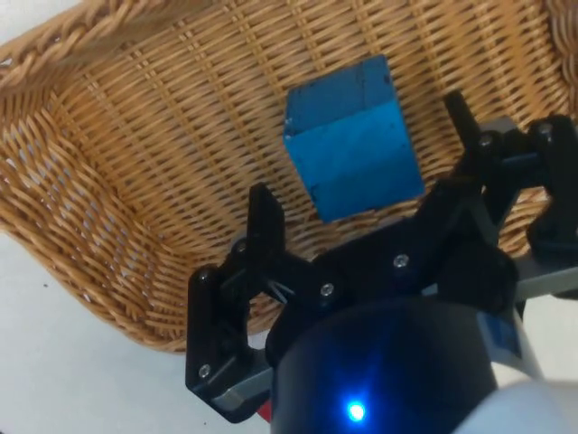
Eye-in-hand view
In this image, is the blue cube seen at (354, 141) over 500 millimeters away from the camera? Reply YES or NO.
NO
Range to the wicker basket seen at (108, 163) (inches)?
approximately 11.9 inches
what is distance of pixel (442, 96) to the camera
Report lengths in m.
approximately 0.269 meters
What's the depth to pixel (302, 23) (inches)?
approximately 10.0 inches
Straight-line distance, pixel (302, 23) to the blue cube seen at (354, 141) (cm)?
approximately 6.6 centimeters
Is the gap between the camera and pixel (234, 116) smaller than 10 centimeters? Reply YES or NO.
NO
